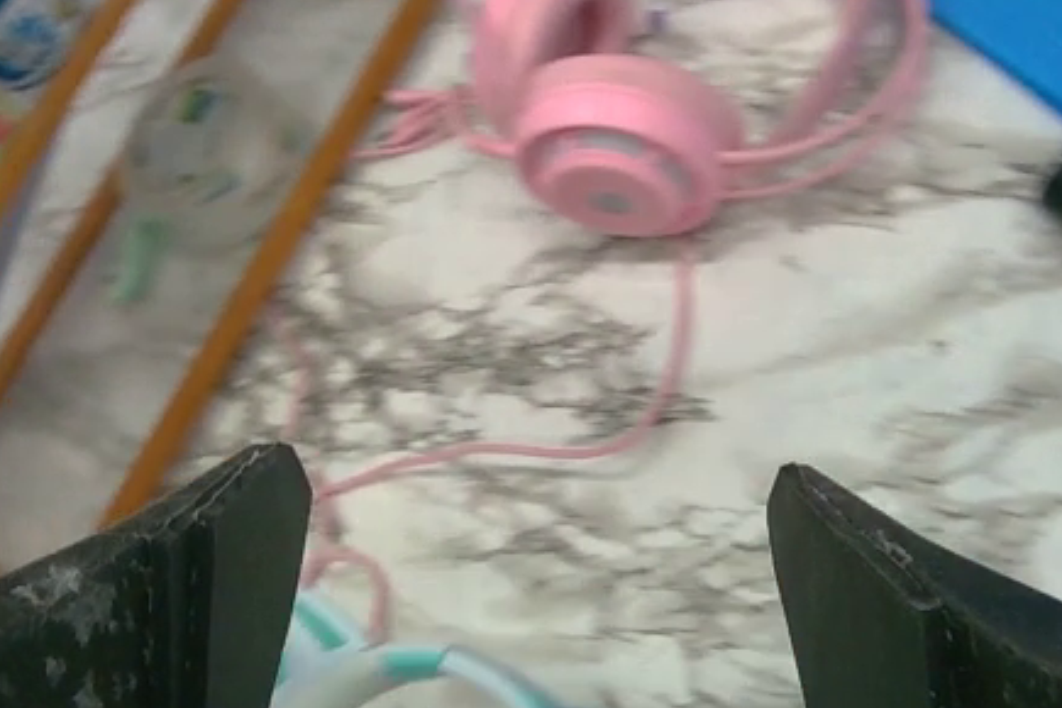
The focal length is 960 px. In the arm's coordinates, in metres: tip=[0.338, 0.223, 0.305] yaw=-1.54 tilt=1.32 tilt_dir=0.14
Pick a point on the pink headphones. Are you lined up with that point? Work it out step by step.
Pink headphones: at (626, 140)
Where the gripper would land if lowered straight down: (830, 682)
Offset right in the image ≈ -0.042 m
Offset up in the image ≈ 0.215 m
Image right, in the arm's axes = (cos(yaw), sin(yaw)) = (cos(-1.54), sin(-1.54)) = (0.031, -1.000)
Image up, in the arm's axes = (-sin(yaw), cos(yaw)) = (1.000, 0.031)
Move = offset right × image right + offset up × image up = -0.042 × (0.031, -1.000) + 0.215 × (1.000, 0.031) = (0.214, 0.049) m
Goal = tip + move = (0.338, 0.223) + (0.214, 0.049) = (0.552, 0.272) m
Length of the move = √(0.214² + 0.049²) = 0.220 m
Lined up (within 0.02 m)? 0.220 ≥ 0.02, so no
